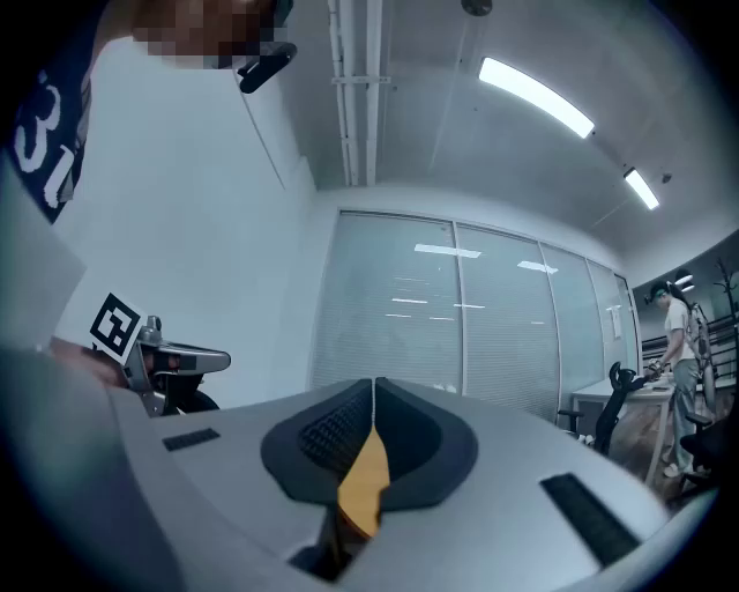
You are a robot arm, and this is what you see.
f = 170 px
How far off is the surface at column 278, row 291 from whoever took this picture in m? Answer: 1.11
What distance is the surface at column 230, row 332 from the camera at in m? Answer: 0.69
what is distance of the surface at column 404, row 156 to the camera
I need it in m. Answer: 1.74
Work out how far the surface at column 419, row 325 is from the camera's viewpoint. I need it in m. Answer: 1.20
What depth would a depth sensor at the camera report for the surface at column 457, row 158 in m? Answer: 1.71
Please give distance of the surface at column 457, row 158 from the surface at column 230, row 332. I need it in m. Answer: 2.73
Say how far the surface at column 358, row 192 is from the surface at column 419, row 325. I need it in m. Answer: 1.34
